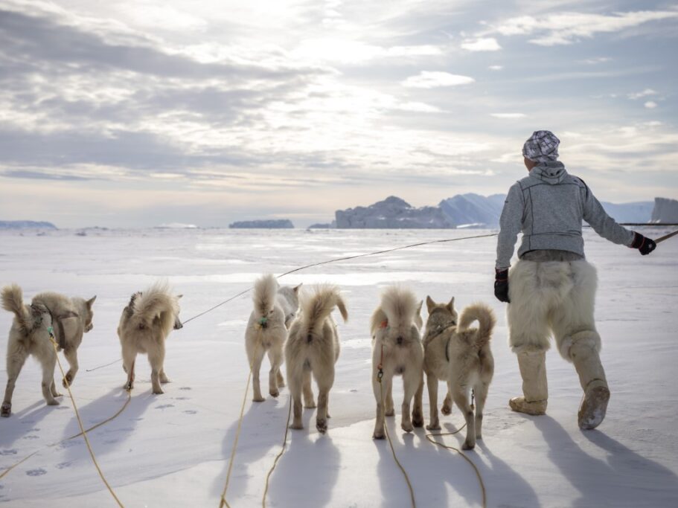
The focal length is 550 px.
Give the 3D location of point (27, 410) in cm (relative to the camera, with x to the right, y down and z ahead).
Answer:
(-301, 152, 532)

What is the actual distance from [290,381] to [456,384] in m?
1.42

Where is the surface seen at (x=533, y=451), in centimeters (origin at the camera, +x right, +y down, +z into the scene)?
(151, 152, 420)

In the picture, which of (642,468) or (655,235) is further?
(655,235)

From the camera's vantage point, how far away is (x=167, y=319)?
6.08m

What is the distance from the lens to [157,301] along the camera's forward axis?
5.86 metres

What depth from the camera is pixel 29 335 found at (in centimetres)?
534

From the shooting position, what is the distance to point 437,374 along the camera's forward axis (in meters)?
4.76

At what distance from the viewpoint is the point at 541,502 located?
3395mm

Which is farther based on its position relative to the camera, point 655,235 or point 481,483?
point 655,235

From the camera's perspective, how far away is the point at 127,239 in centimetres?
5723

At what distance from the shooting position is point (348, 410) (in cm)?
533

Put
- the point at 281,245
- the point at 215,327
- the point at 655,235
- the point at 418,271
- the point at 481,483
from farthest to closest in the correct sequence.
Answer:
the point at 655,235 > the point at 281,245 > the point at 418,271 > the point at 215,327 > the point at 481,483

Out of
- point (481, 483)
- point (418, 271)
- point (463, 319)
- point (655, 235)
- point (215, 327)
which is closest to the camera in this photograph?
point (481, 483)

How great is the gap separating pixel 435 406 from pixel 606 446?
137cm

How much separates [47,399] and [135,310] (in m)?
1.18

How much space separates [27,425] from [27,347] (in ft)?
2.57

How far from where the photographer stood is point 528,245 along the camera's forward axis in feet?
16.1

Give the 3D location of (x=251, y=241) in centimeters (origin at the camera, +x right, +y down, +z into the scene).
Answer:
(-858, -123, 5351)

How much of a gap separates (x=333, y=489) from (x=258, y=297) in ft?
7.93

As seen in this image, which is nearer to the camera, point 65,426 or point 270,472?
point 270,472

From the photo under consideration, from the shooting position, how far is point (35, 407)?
5438mm

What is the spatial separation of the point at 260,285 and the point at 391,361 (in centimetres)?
173
